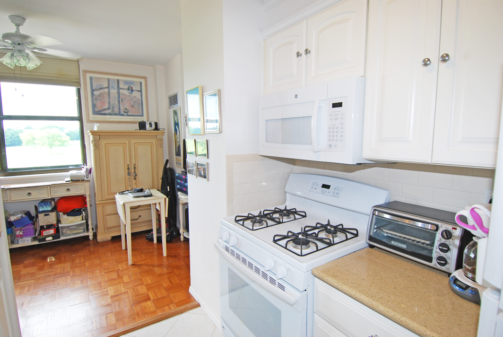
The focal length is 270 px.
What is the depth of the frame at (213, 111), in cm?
182.6
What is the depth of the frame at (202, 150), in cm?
202.9
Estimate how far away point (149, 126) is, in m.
3.99
